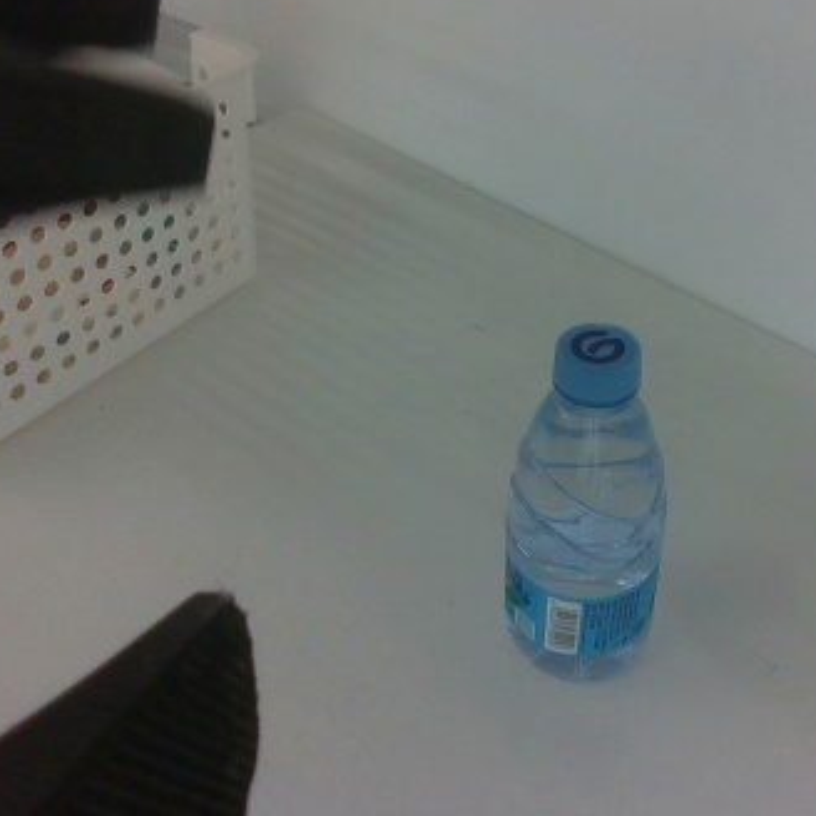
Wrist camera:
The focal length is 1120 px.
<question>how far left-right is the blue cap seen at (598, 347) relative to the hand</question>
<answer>Something like 1.5 centimetres right.</answer>
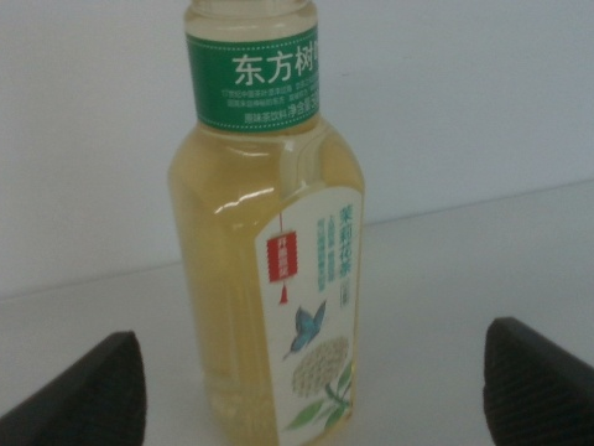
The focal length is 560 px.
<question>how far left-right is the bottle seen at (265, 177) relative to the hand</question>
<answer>Something like 1.5 centimetres left.</answer>
